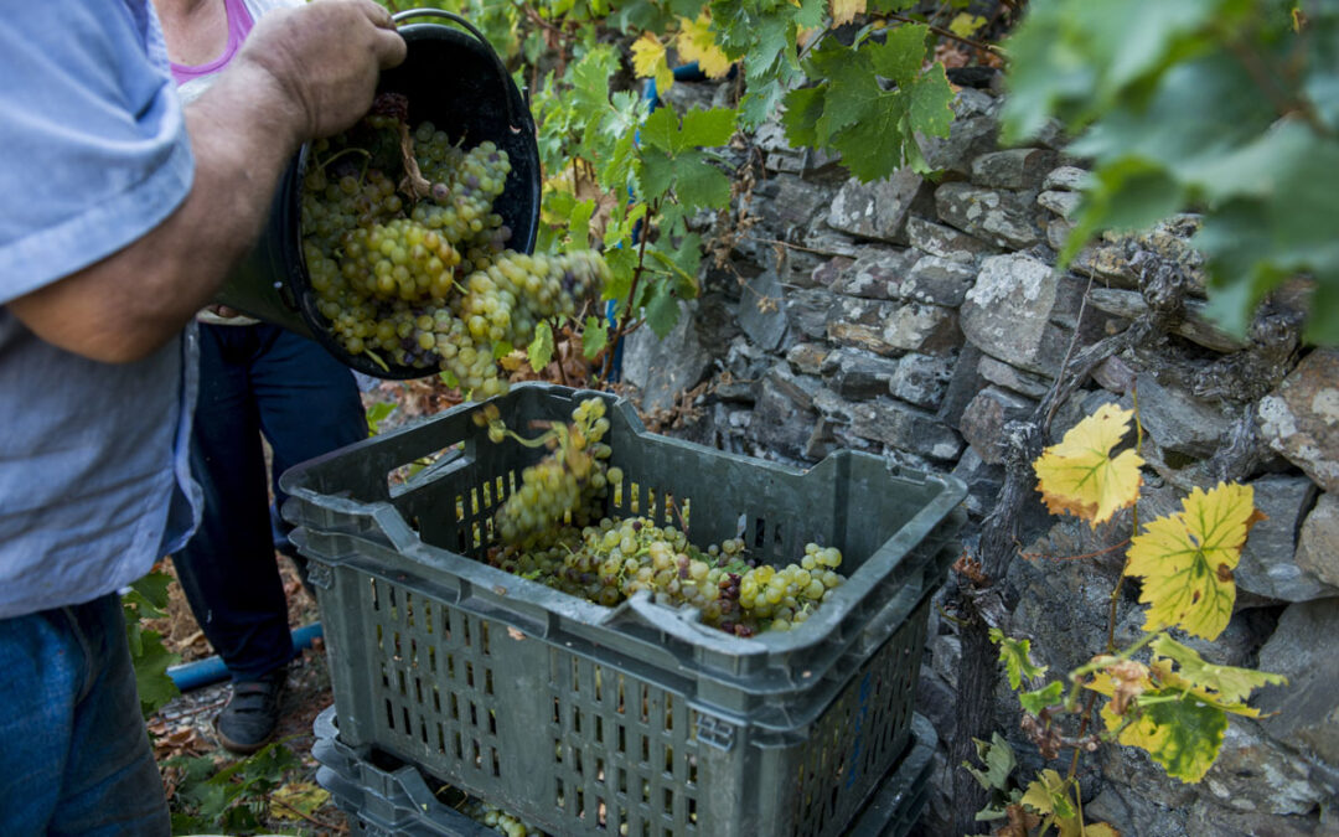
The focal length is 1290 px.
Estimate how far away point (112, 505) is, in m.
1.446
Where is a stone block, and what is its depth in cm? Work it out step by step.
Location: (892, 424)
Opposite edges: (815, 399), (961, 448)
Span in the image = √((961 - 815)² + (448 - 399)²) = 154 px
Actual span ≈ 26.7 cm
Distance = focal length · actual span / span in the image = 1290 · 26.7 / 154 = 223.7 cm
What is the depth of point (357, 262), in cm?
163.4
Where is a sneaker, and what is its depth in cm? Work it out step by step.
Location: (252, 713)
Opposite edges: (228, 749), (279, 668)
Span in the image = √((279 - 228)² + (749 - 668)²) = 96 px
Actual span ≈ 18.1 cm
Distance = focal length · actual span / span in the image = 1290 · 18.1 / 96 = 243.2 cm
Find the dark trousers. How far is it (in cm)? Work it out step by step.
Location: (239, 480)
Opposite edges: (234, 681), (278, 327)
Span in the image = √((278 - 234)² + (681 - 327)²) = 357 px
Actual span ≈ 64.2 cm
Distance = focal length · actual span / span in the image = 1290 · 64.2 / 357 = 232.0 cm
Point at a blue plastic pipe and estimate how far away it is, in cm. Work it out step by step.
Location: (217, 666)
Opposite edges: (171, 681), (320, 631)
Span in the image = √((320 - 171)² + (681 - 631)²) = 157 px
Actual span ≈ 31.3 cm
Distance = focal length · actual span / span in the image = 1290 · 31.3 / 157 = 257.2 cm
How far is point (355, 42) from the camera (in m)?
1.495
